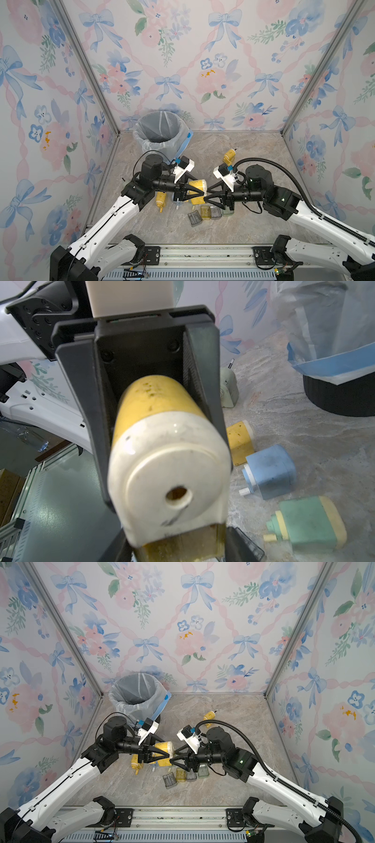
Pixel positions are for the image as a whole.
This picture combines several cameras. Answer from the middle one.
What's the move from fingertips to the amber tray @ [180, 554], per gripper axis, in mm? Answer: 1 mm left; 4 mm down; 6 mm back
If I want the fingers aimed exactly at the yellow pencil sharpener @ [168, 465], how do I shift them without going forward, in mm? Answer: 5 mm left; 52 mm up
